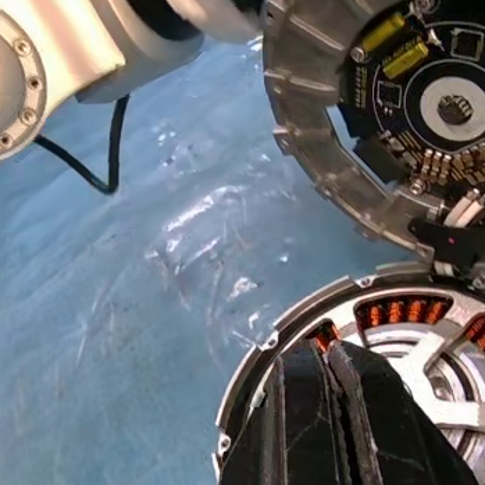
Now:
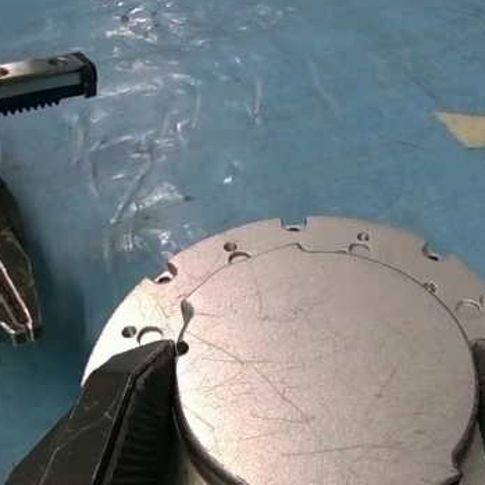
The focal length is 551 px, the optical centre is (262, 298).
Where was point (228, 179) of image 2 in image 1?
[285, 258]
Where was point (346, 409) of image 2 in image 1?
hidden
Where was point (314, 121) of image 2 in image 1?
hidden
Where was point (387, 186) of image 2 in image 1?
hidden
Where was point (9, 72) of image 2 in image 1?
moved
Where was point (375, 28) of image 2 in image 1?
hidden
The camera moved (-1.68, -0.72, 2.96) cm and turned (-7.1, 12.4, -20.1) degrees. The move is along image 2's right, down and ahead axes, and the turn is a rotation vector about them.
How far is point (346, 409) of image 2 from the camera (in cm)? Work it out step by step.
Same point in image 1: hidden, so can't triangulate
Estimated depth ≈ 9.2 cm
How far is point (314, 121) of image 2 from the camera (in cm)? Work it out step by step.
Same point in image 1: hidden, so can't triangulate
Estimated depth ≈ 22.6 cm
